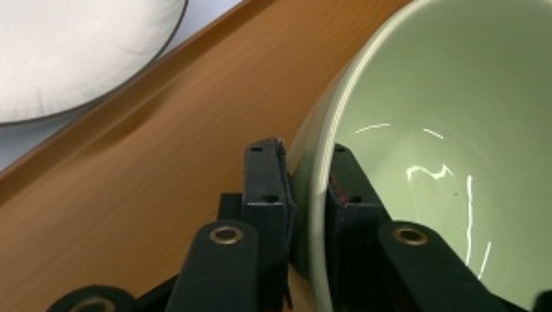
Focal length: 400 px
| the white plate at x=12, y=15 distance from viewpoint | 19.0 cm |
| farther of point x=263, y=82 and the green bowl at x=492, y=144 | point x=263, y=82 |
| lens-to-point x=37, y=95 distance | 18.0 cm |
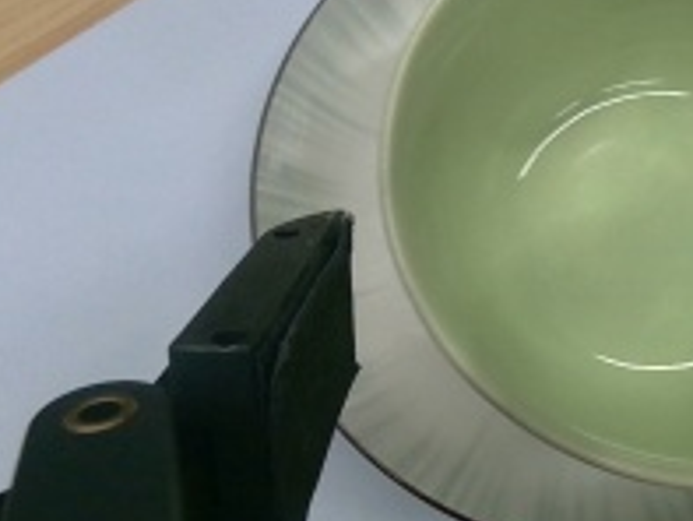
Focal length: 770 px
| the grey ribbed saucer at x=328, y=107 distance from viewpoint | 21.2 cm |
| farther of point x=374, y=399 and point x=448, y=346 | point x=374, y=399 |
| lens-to-point x=325, y=198 distance | 21.0 cm |
